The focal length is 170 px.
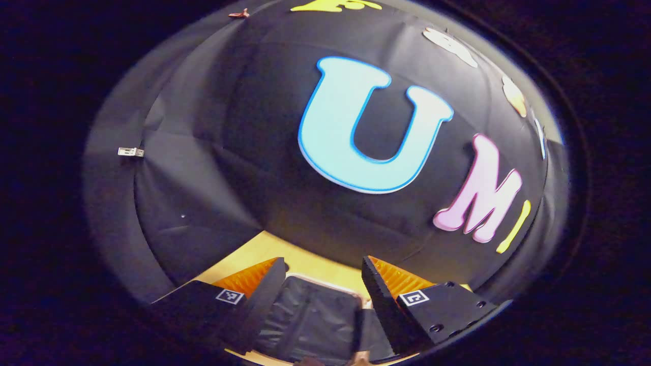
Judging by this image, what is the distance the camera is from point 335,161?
1.059 feet

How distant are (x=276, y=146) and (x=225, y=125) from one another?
18.5 cm

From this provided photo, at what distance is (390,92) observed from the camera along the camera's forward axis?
27.1 cm

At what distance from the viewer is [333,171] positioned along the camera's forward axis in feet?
1.077

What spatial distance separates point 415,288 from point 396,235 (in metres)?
0.349

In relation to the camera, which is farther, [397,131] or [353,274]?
[353,274]

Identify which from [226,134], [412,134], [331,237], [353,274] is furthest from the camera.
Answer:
[353,274]

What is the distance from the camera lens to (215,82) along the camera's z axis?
299 mm

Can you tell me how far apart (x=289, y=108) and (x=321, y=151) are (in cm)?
13.1

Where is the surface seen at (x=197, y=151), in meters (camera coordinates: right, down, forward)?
(-0.394, -0.119, 0.367)

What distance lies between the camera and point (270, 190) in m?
0.416

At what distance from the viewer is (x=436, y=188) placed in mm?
323

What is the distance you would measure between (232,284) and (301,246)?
1.634 feet

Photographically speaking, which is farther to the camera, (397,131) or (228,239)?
(228,239)

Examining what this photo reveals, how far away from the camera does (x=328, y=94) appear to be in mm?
284

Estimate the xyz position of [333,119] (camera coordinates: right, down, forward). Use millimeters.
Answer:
(9, -150, 299)

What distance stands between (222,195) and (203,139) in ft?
0.705

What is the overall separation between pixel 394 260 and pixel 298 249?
0.337 meters

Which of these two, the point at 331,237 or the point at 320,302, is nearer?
the point at 320,302

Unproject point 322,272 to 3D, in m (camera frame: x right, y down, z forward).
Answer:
(-0.021, 0.326, 0.486)

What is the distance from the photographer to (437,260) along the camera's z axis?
0.408m

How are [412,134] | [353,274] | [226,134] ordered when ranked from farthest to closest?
[353,274] > [226,134] > [412,134]

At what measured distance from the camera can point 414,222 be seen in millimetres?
362
